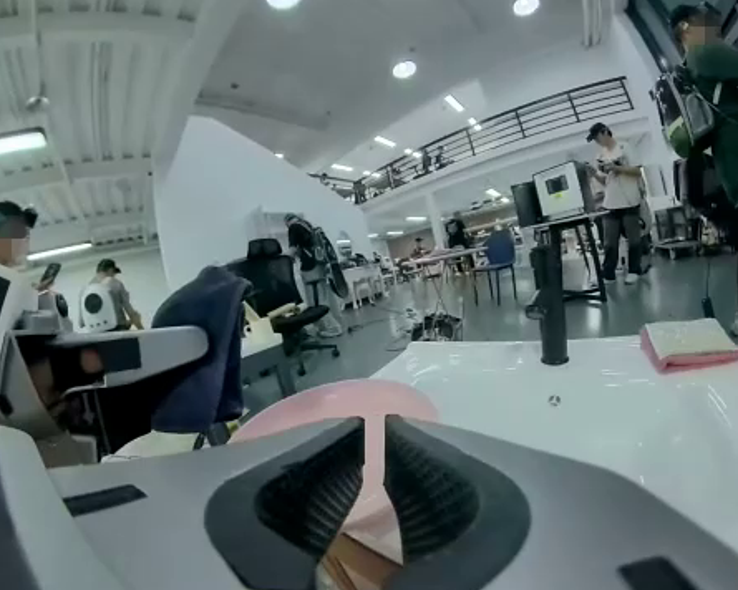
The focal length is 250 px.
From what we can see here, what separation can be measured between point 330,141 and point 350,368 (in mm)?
5955

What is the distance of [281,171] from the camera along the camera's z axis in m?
3.703

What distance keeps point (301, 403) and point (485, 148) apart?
6253mm

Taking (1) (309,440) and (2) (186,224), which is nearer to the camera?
(1) (309,440)

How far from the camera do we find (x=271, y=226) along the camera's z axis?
3351 mm

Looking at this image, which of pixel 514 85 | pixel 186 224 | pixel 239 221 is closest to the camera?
pixel 186 224

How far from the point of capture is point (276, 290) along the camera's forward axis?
2136mm

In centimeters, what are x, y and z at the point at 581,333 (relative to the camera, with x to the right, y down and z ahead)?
(143.9, 26.5, 139.5)

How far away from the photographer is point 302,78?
3.891m

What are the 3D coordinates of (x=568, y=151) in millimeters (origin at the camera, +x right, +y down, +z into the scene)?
(3817, -2761, 3677)

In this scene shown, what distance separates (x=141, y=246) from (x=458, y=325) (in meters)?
5.305

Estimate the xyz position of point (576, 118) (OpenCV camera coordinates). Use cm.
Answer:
(404.4, -345.7, 344.5)

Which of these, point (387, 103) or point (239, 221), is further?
point (387, 103)

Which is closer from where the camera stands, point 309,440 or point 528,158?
point 309,440

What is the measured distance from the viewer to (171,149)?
1949mm

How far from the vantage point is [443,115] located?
4957mm

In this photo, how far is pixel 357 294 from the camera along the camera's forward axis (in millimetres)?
4434

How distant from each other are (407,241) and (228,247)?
13.471 feet

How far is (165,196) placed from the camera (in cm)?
213.8

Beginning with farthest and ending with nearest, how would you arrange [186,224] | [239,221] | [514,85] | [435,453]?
[514,85], [239,221], [186,224], [435,453]

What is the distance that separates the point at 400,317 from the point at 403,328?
0.483 meters

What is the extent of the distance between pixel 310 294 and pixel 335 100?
4.856 meters

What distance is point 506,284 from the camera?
310.5cm
